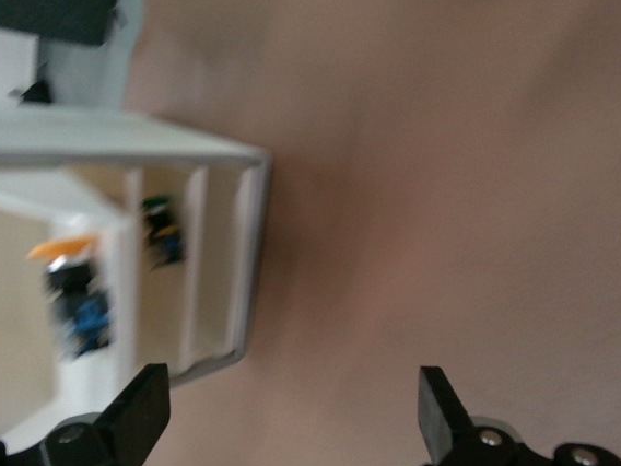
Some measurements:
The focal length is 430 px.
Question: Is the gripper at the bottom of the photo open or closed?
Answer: Open

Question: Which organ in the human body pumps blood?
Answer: The heart

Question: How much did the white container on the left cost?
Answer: I can't tell the container's price from the photo.

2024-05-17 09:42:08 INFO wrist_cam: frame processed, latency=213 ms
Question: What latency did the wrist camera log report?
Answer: 213 ms

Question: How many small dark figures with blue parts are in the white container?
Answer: Two

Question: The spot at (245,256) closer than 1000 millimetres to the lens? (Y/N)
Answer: Y

